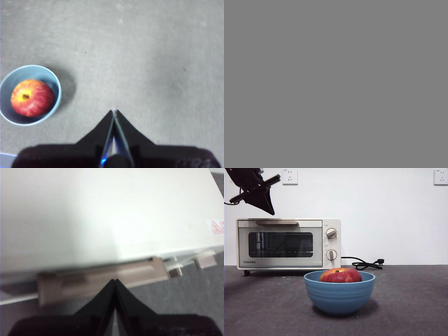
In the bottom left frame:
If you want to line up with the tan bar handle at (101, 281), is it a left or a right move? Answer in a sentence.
Aligning the TCP with the tan bar handle at (101, 281) requires a shift to the left.
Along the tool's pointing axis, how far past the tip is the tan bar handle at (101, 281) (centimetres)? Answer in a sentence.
The forward distance from the fingertips along the tool axis to the tan bar handle at (101, 281) is 3 cm.
